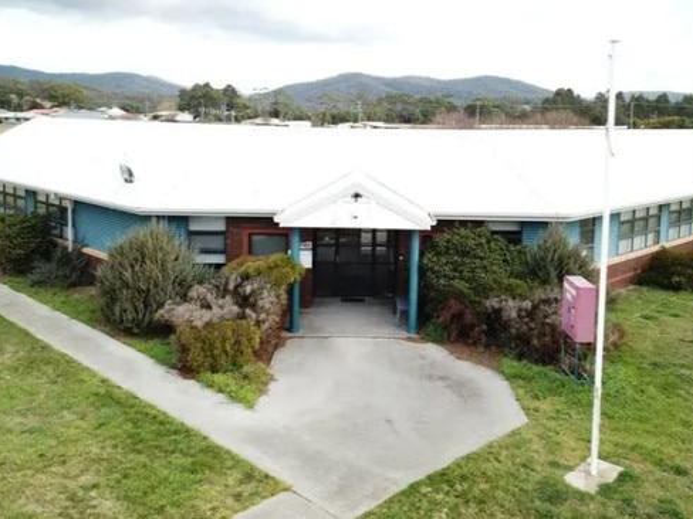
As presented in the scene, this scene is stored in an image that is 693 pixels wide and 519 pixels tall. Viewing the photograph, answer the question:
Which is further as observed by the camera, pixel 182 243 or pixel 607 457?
pixel 182 243

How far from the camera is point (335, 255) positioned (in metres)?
20.0

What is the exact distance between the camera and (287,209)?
1690 cm

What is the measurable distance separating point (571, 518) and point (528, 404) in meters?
3.76

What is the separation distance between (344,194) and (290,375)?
4.26 meters

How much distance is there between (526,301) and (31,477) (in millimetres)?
9331

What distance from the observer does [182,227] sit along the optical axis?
18850mm

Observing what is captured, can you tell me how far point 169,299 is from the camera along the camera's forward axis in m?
16.3

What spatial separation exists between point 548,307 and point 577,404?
2.65 m

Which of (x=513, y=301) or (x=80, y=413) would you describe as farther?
(x=513, y=301)

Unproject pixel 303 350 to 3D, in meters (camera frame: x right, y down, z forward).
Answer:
(-0.87, 1.84, 16.19)

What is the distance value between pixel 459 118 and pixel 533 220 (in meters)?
60.7

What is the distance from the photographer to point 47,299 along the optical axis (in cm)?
1956

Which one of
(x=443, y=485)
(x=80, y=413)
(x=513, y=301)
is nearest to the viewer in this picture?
(x=443, y=485)

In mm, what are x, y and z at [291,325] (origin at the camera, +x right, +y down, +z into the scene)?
(-1173, 1422, 17394)

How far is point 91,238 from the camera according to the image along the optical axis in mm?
21254

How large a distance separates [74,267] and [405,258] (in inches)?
338

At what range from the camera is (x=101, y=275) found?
17.0 metres

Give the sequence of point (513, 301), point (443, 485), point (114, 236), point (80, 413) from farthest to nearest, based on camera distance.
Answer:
point (114, 236)
point (513, 301)
point (80, 413)
point (443, 485)

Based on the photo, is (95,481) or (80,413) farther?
(80,413)

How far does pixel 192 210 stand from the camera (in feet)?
60.1

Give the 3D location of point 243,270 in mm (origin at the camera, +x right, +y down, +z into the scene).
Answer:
(-2053, 213, 16180)

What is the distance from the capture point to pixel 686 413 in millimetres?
12924
